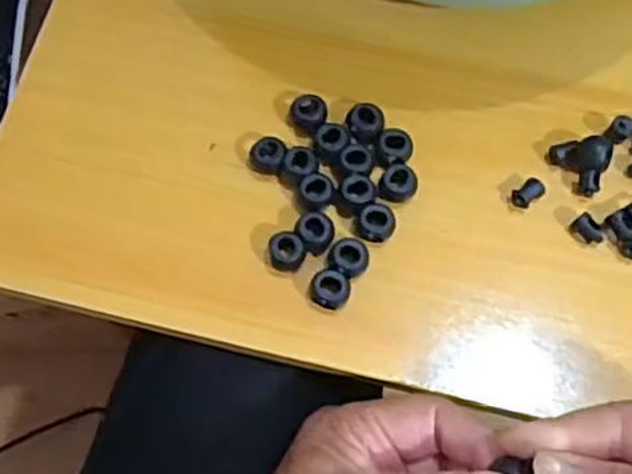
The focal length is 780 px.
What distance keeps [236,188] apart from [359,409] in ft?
0.385

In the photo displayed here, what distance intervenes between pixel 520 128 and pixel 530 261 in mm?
66

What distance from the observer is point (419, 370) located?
0.335 metres

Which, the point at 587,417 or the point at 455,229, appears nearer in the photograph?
the point at 587,417

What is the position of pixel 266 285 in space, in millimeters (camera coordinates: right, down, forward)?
(-22, 22, 349)

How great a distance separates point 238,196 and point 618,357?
0.594 ft

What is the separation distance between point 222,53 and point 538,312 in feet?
0.645

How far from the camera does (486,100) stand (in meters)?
0.379

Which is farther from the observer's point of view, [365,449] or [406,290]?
[406,290]

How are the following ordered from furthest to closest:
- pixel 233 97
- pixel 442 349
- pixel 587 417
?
pixel 233 97 → pixel 442 349 → pixel 587 417

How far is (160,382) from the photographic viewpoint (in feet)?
1.170

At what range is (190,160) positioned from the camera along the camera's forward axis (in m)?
0.368

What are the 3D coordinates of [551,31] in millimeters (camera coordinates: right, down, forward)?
(118, -103, 395)

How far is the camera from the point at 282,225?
35.7 cm

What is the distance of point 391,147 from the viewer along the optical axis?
36.2 centimetres

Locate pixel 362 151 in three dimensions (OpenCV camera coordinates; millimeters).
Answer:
(21, -39, 359)

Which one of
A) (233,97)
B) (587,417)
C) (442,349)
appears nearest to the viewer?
(587,417)

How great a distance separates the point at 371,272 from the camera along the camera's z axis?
34.4 cm

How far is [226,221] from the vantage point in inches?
14.02

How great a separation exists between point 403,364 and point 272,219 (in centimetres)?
8.8

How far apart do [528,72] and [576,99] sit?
0.087 ft

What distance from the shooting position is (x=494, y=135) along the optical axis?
373 millimetres
